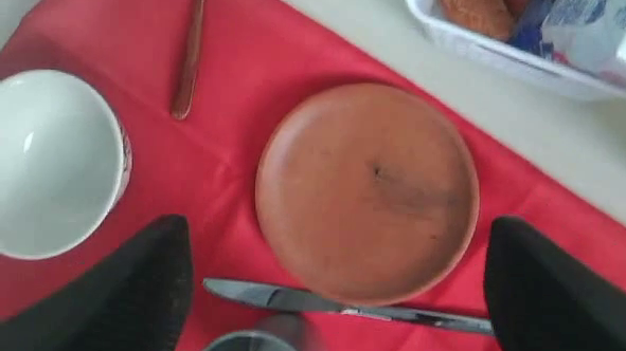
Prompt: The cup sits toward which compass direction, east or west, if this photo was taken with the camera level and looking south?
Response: East

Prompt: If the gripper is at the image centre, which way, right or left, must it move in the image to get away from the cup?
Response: Right

